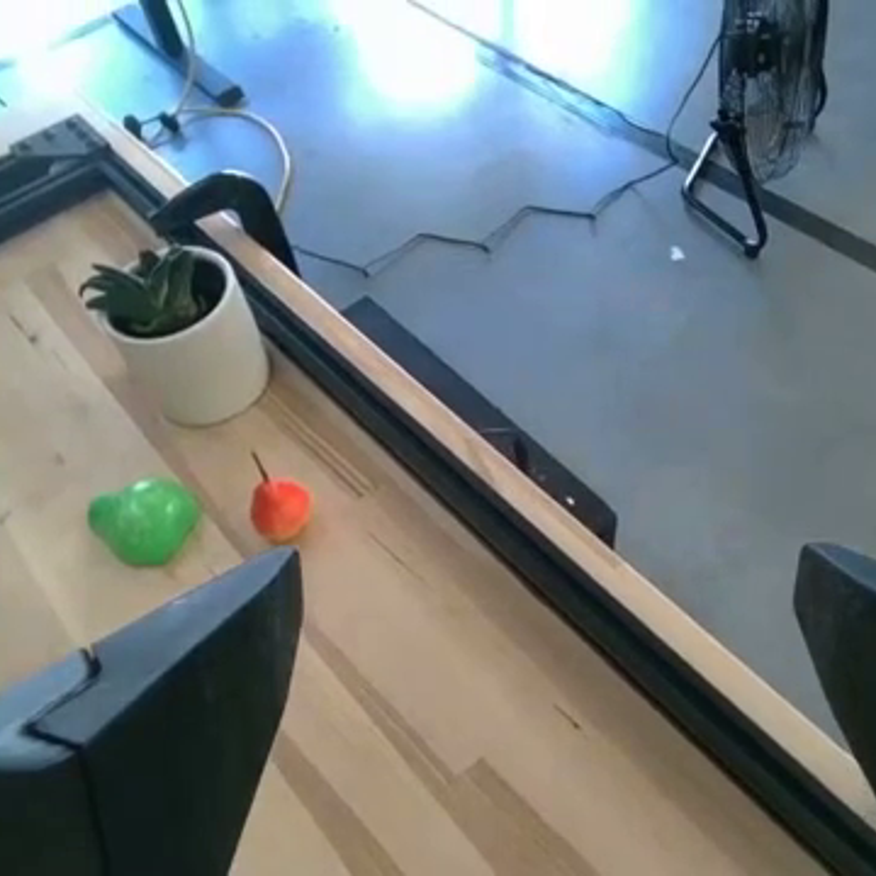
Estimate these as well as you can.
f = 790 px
> If this image loads line by line from the top down, which of the small potted plant at (169, 305) or the green fruit at (142, 519) appears on screen first? Format: JSON
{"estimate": "the small potted plant"}
> Does hugging the right side of the frame give less or more clearance from the small white plant pot at (200, 366) than hugging the left side? Format: JSON
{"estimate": "more"}
